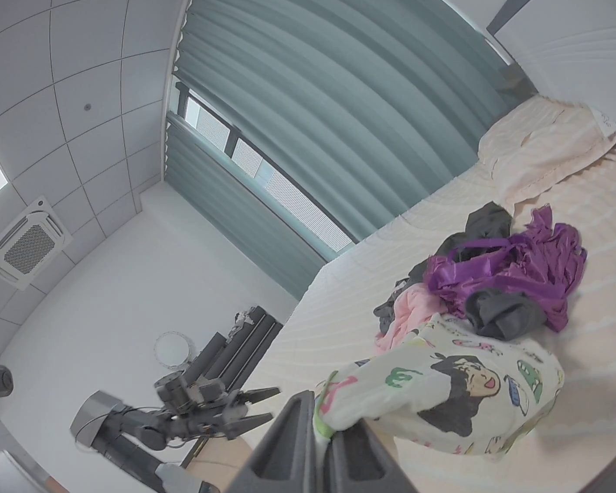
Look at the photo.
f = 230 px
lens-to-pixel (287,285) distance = 3.24 metres
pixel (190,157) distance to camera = 2.54 metres
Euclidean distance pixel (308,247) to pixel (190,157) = 1.82 metres
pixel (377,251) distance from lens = 1.22 metres
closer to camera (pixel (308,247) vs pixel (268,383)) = Pixel (268,383)
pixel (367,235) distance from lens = 2.03 metres
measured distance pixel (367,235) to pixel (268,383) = 1.49 metres
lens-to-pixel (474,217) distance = 0.59 metres
